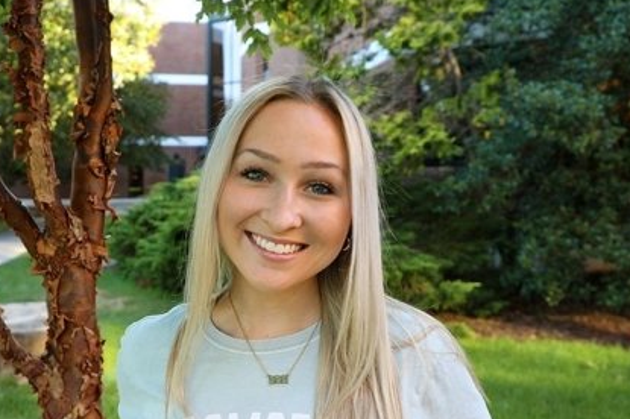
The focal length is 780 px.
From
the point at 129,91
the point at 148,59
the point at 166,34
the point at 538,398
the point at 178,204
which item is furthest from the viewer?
the point at 166,34

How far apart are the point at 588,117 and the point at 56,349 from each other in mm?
6067

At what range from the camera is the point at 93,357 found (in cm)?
141

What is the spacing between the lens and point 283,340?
4.95ft

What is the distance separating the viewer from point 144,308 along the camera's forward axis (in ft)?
27.9

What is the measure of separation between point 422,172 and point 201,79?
28.9m

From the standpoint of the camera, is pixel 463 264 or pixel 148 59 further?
pixel 148 59

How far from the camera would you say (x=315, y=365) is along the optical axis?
1.48m

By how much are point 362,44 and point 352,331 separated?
7.61m

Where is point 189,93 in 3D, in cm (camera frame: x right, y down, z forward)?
(-590, -542, 3627)

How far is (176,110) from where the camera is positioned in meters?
35.8

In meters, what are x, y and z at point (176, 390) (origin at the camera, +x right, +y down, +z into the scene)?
(-0.27, 0.35, 1.46)

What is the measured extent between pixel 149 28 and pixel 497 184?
12875 millimetres

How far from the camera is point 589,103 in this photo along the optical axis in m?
6.63

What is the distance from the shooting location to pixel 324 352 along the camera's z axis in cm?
148

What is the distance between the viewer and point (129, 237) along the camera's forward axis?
38.6ft

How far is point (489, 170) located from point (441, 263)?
3.20 feet

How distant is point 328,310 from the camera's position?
1.55m

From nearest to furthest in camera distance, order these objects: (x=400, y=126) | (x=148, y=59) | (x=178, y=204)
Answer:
(x=400, y=126)
(x=178, y=204)
(x=148, y=59)

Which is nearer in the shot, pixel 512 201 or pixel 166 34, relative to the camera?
pixel 512 201

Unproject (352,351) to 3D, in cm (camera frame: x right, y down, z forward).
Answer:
(7, 26, 143)

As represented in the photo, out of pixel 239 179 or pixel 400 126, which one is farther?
pixel 400 126

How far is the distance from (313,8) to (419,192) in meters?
5.68
